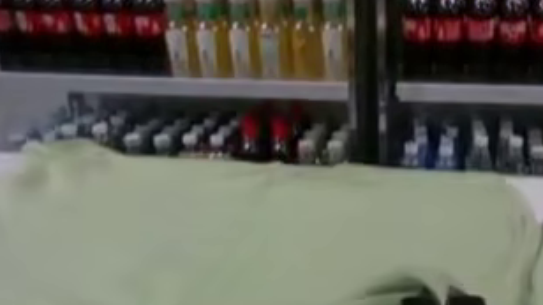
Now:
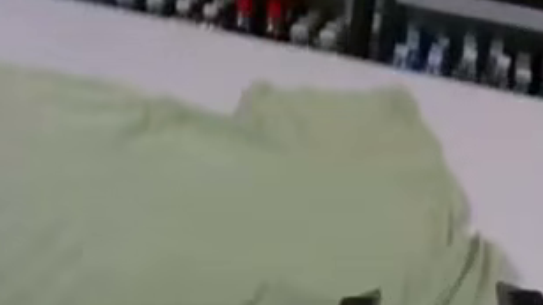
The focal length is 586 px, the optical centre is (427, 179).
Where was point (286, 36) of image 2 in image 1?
[294, 152]
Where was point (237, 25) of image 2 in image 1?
[244, 150]
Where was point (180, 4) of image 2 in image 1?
[187, 138]
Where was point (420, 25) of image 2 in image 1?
[426, 119]
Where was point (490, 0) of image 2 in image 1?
[492, 84]
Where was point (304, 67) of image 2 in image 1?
[313, 185]
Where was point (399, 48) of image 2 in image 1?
[408, 146]
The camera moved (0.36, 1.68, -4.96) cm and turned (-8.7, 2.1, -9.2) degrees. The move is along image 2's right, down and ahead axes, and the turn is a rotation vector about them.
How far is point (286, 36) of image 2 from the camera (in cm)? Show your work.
Match in image 1: (294, 152)
Lens distortion: small
Corrected for the turn = (294, 152) rotated by (8.7, -2.1, 9.2) degrees = (282, 38)
Disparity in x = 282 - 286 = -4 px, too small to triangulate
Estimated depth: about 141.6 cm
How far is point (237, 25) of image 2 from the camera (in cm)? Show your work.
Match in image 1: (244, 150)
Lens distortion: small
Corrected for the turn = (244, 150) rotated by (8.7, -2.1, 9.2) degrees = (230, 27)
Disparity in x = 230 - 237 = -7 px, too small to triangulate
Estimated depth: about 141.2 cm
